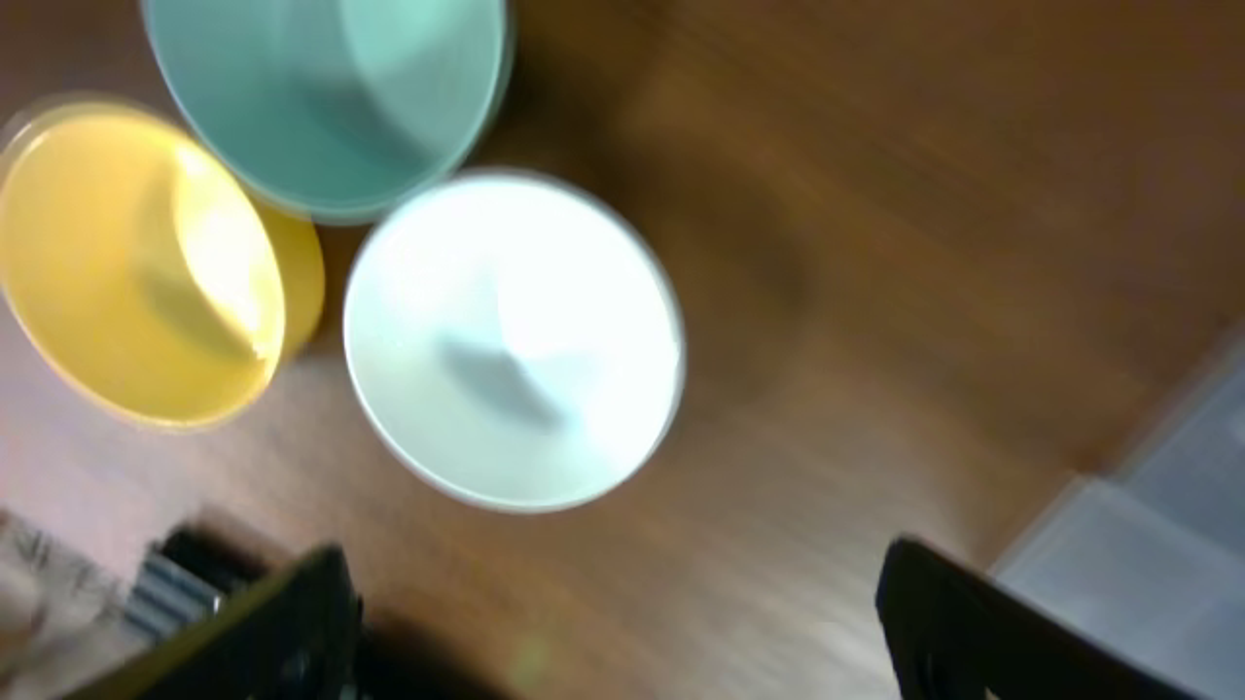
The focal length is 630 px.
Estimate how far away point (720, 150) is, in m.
0.247
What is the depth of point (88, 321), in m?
0.274
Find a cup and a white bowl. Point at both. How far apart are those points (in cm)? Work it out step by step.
Cup: at (162, 275), depth ≈ 29.3 cm
White bowl: at (512, 331), depth ≈ 27.4 cm
Gap across the image ≈ 17.0 cm
Depth gap = 29.3 - 27.4 = 1.9 cm
Distance = √(gap across the image² + depth gap²) = √(17.0² + 1.9²) = 17.1 cm
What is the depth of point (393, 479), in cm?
31.3
